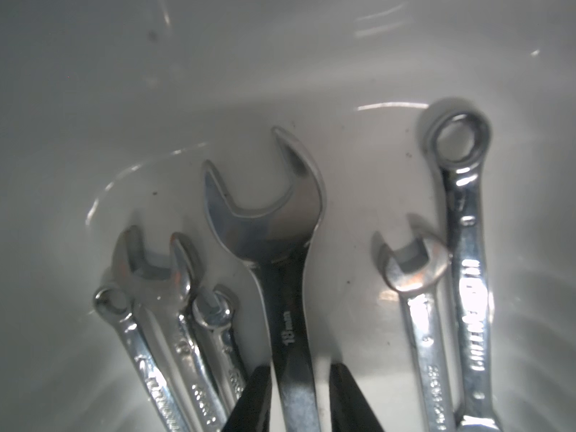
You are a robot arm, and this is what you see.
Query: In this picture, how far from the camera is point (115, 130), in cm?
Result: 7.1
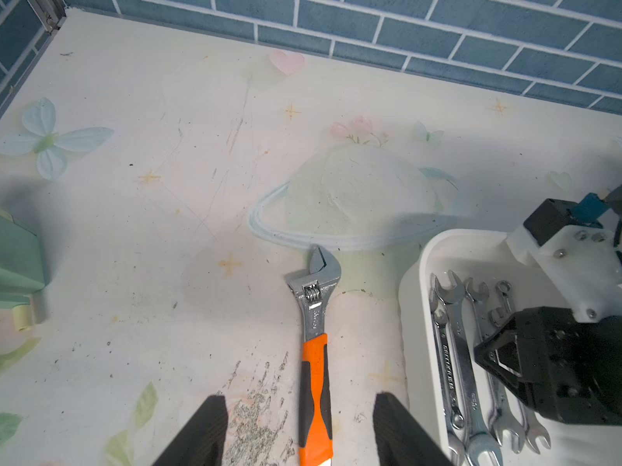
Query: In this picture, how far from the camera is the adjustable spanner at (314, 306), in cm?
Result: 25.1
